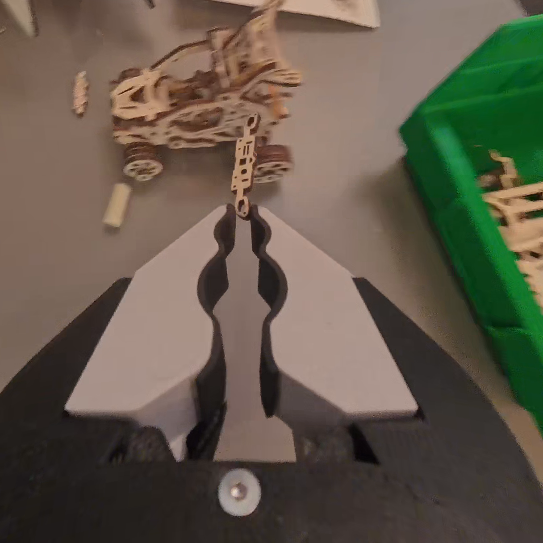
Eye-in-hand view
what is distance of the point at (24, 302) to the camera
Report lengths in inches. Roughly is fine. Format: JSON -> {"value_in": 8}
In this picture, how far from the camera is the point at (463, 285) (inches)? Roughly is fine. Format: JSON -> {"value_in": 10}
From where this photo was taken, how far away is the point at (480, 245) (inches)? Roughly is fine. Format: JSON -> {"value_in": 8}
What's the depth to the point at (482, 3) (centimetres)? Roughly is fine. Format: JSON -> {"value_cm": 33}
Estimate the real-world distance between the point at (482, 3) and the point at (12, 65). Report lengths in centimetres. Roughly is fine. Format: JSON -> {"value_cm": 40}
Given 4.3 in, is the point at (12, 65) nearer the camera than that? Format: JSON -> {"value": false}
